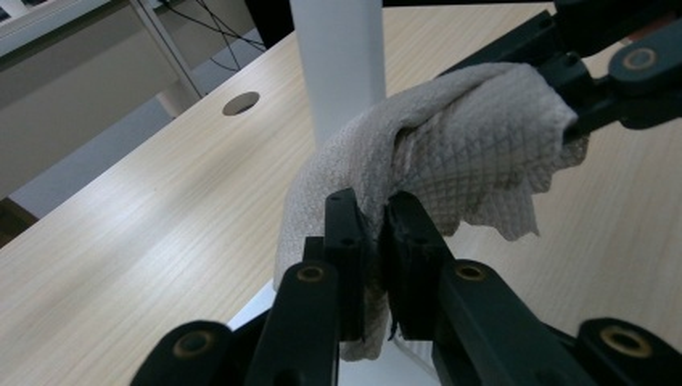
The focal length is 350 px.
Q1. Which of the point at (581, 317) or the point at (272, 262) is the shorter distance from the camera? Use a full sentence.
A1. Between the point at (272, 262) and the point at (581, 317), the nearer to the camera turns out to be the point at (581, 317).

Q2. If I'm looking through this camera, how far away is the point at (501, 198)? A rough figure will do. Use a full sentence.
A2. From the lens, the point at (501, 198) is about 9 cm away.

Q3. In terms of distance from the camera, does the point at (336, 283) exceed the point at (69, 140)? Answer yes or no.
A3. No.

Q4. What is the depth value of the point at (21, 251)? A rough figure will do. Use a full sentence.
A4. Seen from the camera, the point at (21, 251) lies at a depth of 35 cm.

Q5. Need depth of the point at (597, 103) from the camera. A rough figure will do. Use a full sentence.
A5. Looking through the camera, the point at (597, 103) is about 8 cm away.

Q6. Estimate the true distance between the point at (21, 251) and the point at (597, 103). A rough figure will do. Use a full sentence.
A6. The distance from the point at (21, 251) to the point at (597, 103) is 47 cm.

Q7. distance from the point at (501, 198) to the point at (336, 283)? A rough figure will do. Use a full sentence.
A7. The real-world distance between the point at (501, 198) and the point at (336, 283) is approximately 5 cm.

